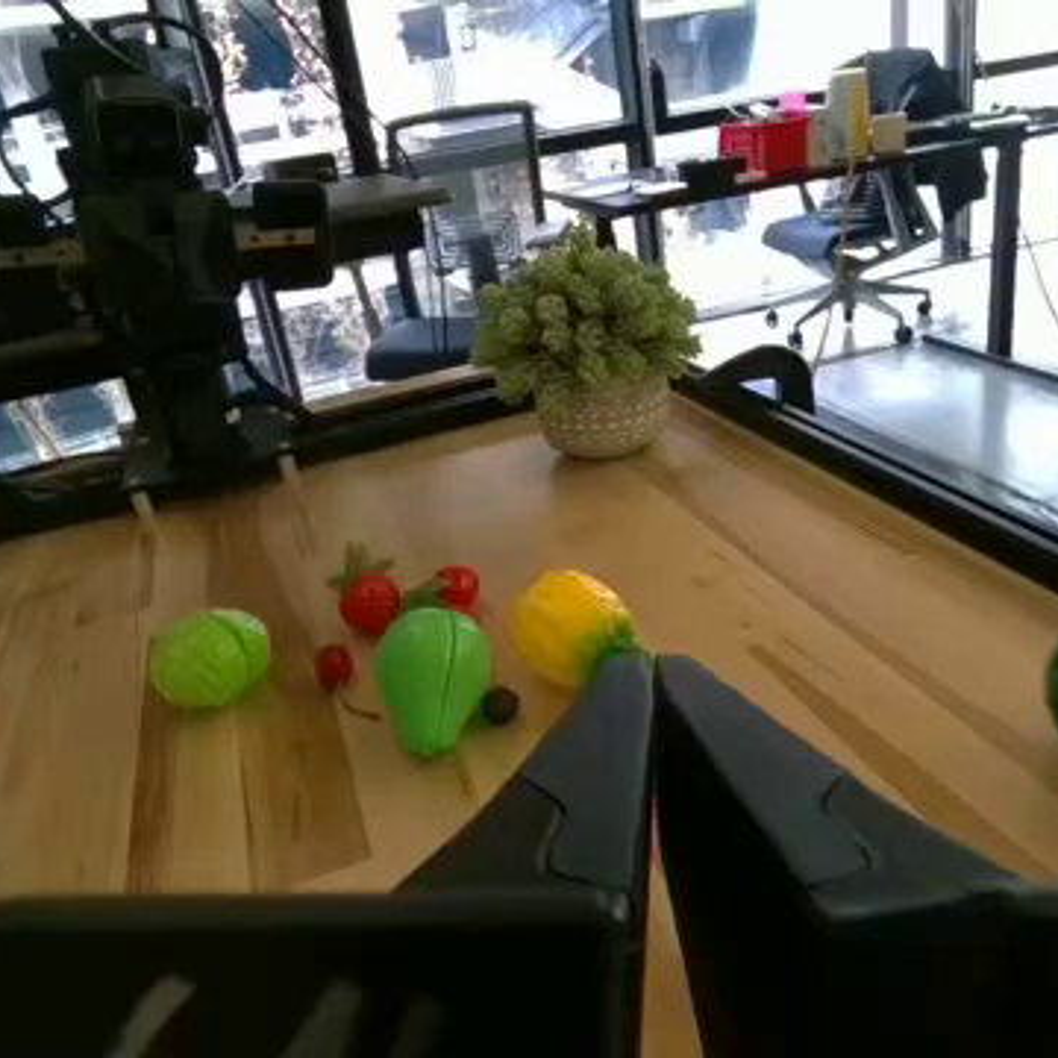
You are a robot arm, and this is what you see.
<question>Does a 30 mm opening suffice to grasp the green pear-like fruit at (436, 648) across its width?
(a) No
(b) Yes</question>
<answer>a</answer>
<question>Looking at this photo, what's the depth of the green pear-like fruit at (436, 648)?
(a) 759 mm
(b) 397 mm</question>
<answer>b</answer>
